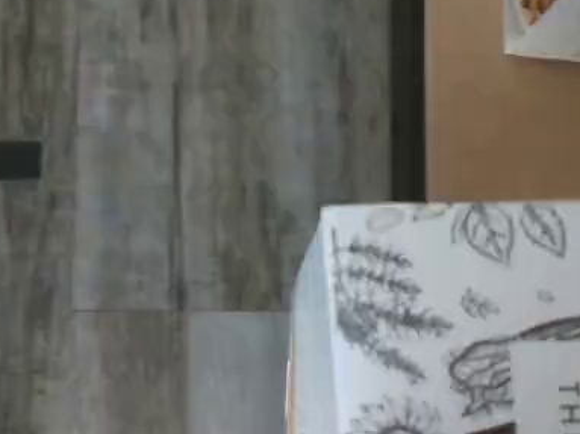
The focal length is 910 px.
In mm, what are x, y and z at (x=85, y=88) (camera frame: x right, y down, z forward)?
(-98, -62, 440)

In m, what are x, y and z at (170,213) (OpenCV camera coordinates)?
(-0.057, -0.001, 0.433)

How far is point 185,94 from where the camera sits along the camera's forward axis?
444mm

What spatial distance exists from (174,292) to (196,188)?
5.1 cm

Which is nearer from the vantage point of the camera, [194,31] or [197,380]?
[197,380]

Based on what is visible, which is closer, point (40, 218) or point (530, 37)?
point (530, 37)

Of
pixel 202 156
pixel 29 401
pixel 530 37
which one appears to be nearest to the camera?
pixel 530 37

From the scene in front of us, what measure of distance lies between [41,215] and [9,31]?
0.300 ft

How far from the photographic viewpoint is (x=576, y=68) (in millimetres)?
382

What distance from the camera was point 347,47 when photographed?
45.6cm

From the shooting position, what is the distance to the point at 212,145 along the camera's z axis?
441mm

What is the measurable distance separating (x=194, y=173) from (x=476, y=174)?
13.8 centimetres

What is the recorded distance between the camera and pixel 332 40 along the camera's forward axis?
45.6cm

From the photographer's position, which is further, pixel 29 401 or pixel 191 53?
pixel 191 53

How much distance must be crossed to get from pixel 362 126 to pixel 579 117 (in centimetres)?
11.0

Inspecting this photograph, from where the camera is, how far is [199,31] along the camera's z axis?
1.477 ft

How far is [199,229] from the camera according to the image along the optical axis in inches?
17.04

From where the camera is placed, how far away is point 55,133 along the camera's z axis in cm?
43.5

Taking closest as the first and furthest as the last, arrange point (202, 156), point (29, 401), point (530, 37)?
point (530, 37) → point (29, 401) → point (202, 156)

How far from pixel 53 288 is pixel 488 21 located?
22.7 centimetres

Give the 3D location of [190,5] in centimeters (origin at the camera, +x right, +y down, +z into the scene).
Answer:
(-4.9, -10.4, 45.2)

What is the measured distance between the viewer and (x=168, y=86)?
1.456ft

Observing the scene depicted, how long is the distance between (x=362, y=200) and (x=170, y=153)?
96 millimetres
